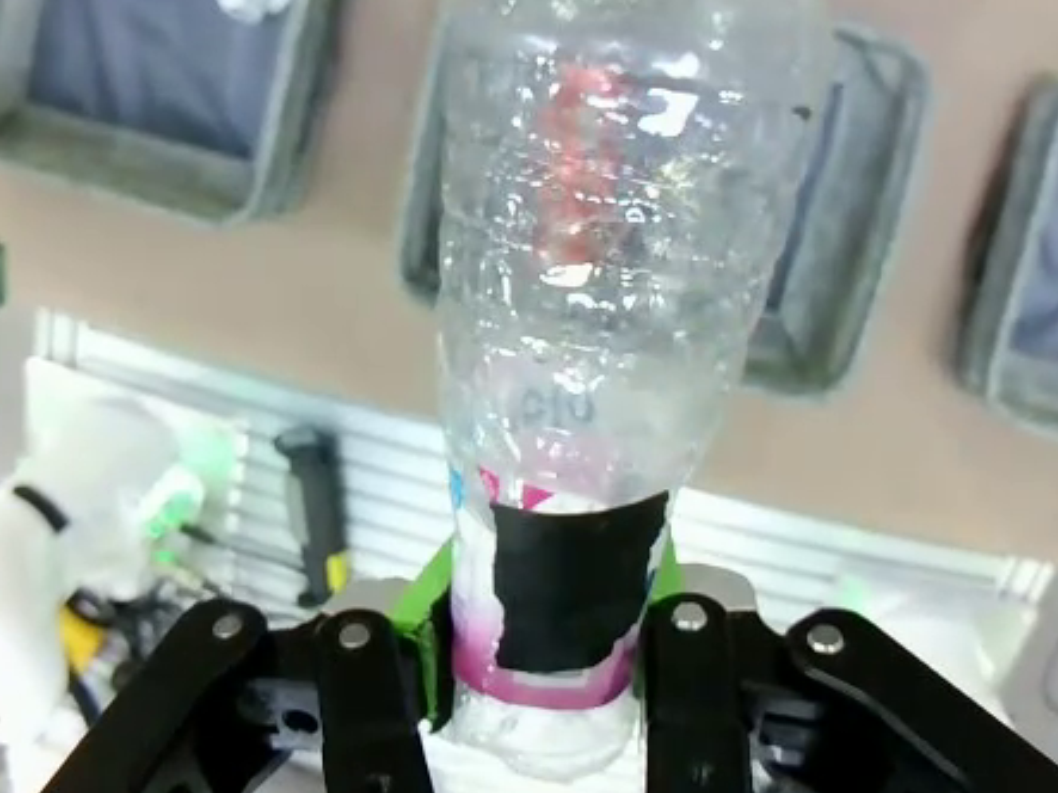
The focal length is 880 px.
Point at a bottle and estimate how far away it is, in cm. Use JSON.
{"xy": [634, 41], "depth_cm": 8.2}
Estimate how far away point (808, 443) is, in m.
0.586
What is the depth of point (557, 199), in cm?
8.9
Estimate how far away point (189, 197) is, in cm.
55.7
